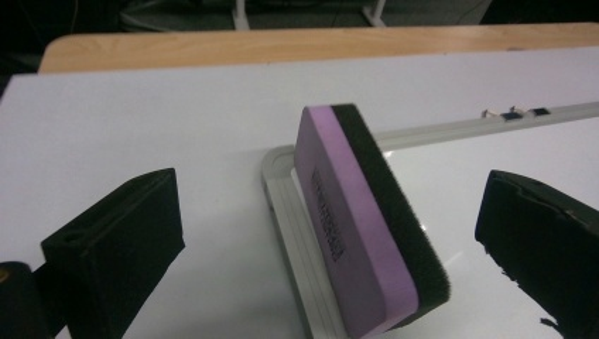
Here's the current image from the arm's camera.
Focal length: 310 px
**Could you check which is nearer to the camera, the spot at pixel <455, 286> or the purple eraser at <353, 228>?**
the purple eraser at <353, 228>

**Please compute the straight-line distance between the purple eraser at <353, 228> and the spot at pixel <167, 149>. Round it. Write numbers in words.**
fourteen centimetres

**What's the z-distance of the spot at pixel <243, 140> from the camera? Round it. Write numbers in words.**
twenty-two centimetres

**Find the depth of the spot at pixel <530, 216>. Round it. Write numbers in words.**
seven centimetres

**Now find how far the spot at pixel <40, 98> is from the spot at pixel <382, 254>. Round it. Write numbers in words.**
twenty-six centimetres

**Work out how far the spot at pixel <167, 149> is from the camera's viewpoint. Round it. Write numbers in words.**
twenty-one centimetres

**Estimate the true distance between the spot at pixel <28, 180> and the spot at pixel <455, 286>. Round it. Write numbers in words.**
twenty-five centimetres

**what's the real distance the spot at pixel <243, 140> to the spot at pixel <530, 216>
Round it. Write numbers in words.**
eighteen centimetres

